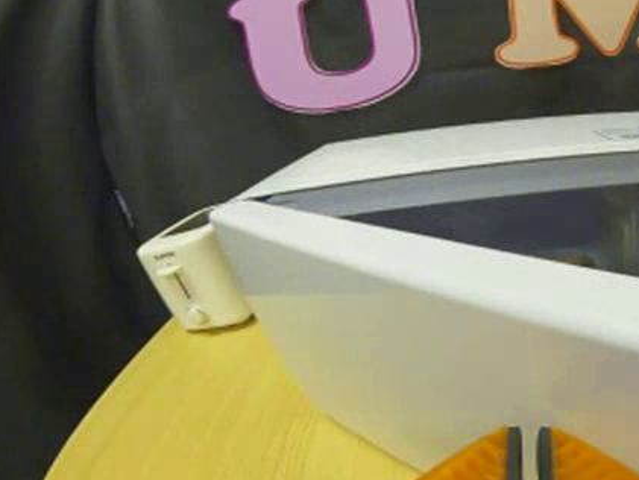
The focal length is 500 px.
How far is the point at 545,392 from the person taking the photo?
13.7 cm

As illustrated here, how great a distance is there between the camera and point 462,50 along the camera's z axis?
591 millimetres

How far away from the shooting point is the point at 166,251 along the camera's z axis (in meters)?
0.592

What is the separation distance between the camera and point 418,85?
0.632 m

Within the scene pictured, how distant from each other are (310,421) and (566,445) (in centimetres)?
33.0

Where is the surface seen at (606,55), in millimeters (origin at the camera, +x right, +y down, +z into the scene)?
(359, -298, 529)

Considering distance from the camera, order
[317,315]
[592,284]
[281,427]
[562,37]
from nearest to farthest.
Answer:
[592,284] → [317,315] → [281,427] → [562,37]

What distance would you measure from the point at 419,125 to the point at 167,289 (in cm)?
42.2

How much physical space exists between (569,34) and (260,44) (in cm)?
43.7

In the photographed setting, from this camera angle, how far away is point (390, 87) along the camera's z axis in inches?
25.33

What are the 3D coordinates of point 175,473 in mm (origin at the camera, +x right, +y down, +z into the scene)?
(-156, 225, 389)

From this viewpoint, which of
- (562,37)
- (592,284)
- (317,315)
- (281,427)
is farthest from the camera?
(562,37)

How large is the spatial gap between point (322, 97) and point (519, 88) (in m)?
0.279

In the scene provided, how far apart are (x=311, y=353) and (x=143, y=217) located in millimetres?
647

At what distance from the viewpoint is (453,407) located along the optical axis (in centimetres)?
19.3

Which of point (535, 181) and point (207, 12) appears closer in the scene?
point (535, 181)

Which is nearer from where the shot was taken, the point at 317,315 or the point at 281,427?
the point at 317,315

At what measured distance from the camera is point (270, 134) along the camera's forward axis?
726 millimetres

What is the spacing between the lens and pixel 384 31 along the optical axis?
610mm

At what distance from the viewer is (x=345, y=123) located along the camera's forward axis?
0.686m

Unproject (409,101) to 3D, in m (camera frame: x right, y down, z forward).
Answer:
(0.113, -0.219, 0.644)

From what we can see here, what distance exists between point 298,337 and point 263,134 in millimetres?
505
